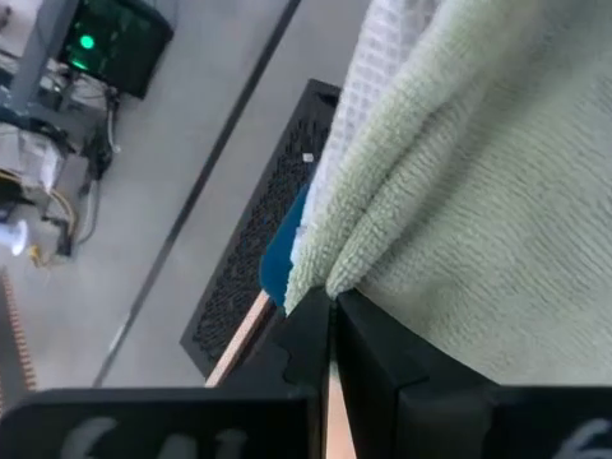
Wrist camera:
Guess how far point (116, 247) is from the lens. Tell me briefly.
=> 2224 millimetres, roughly.
Guess how far point (397, 110) is from the lens. Tell me briefly.
=> 94 millimetres, roughly.
Guess how far point (128, 344) is from the lens. Tell me briefly.
=> 1990 millimetres, roughly.
Guess how far point (4, 393) is from the lens. Tell me briefly.
=> 2818 millimetres, roughly.
Guess how far point (511, 167) is from the lens. Tell me briefly.
=> 111 millimetres, roughly.
Guess how far point (392, 390) is from the lens. Tell me briefly.
=> 61 millimetres, roughly.
Let me know the depth of point (325, 218). Tell me briefly.
=> Close to 99 millimetres.
dist point (511, 167) to point (397, 110)? Answer in a sentence.
=> I get 39 millimetres.
